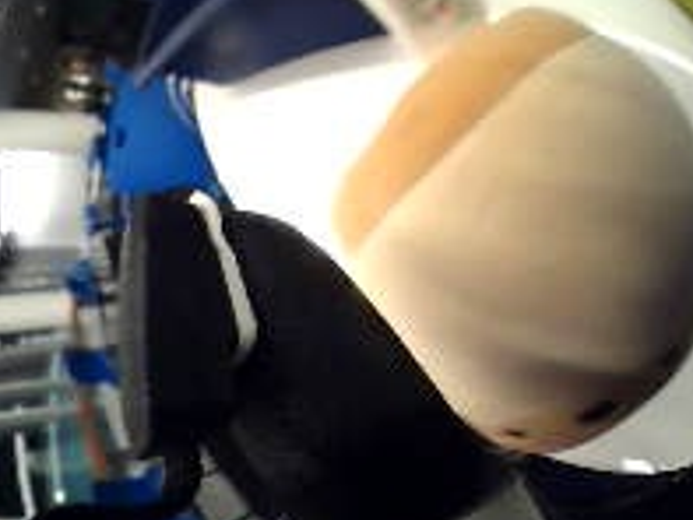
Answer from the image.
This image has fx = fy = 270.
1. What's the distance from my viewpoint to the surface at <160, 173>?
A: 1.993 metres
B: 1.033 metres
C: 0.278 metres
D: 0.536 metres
D
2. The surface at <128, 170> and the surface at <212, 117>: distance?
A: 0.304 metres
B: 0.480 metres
B
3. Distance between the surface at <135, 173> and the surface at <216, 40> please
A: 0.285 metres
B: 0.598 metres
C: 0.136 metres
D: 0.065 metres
B
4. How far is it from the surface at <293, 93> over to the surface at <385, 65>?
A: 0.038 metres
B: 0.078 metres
B
